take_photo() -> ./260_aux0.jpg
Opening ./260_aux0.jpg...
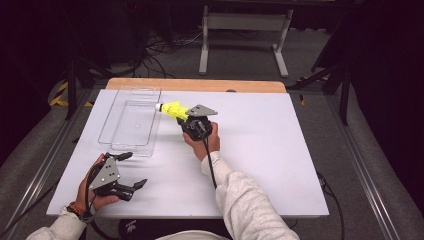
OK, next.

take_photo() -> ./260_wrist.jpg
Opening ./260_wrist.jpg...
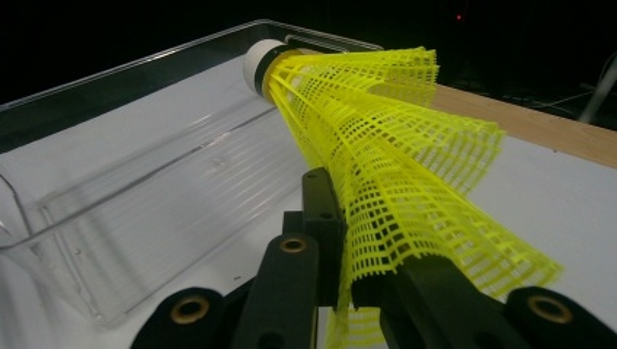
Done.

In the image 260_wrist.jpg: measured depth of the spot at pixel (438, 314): 5 cm
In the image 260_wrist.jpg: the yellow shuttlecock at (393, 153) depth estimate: 9 cm
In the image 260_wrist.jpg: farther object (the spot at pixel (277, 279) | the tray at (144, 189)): The tray at (144, 189)
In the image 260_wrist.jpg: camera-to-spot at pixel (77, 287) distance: 19 cm
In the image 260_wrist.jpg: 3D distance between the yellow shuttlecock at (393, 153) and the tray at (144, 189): 23 cm
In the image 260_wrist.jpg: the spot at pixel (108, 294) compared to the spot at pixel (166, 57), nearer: The spot at pixel (108, 294)
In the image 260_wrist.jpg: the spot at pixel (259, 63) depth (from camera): 15 cm
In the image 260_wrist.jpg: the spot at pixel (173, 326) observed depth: 5 cm
